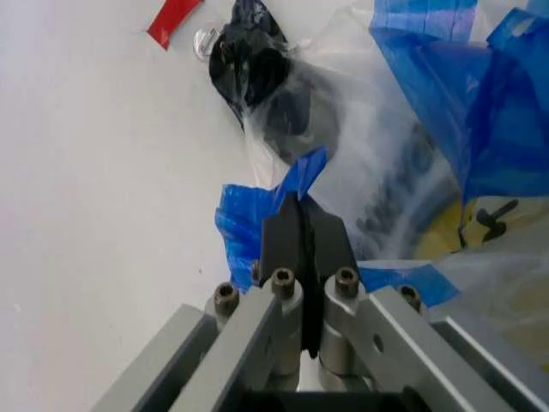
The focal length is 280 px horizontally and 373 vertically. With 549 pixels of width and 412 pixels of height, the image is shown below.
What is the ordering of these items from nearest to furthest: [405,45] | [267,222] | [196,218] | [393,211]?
[267,222] < [405,45] < [393,211] < [196,218]

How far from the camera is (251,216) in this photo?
0.143 meters

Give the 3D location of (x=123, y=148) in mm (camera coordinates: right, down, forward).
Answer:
(-139, -43, 260)

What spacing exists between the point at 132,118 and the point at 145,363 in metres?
0.238

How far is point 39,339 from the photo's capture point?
0.266 meters

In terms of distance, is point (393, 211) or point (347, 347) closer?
point (347, 347)

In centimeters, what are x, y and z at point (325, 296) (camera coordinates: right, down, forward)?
(1.8, 2.1, 9.0)

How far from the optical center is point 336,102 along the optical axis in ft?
0.706

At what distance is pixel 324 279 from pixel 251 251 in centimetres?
5.7

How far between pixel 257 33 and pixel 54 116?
21.4 centimetres

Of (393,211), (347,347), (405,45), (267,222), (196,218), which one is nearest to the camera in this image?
(347,347)

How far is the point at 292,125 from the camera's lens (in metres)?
0.210

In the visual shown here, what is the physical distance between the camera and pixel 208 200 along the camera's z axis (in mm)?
247

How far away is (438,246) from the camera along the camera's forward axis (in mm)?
186

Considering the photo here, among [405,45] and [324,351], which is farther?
[405,45]

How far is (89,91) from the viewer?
268 millimetres

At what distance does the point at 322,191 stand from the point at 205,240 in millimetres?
110

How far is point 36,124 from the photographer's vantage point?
27.5 cm

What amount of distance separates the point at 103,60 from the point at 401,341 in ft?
1.013

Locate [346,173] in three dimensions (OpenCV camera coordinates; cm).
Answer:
(5.5, -1.9, 20.3)

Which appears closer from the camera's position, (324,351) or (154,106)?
(324,351)

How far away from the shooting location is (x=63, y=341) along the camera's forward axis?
262 millimetres

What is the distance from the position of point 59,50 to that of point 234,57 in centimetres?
19.2
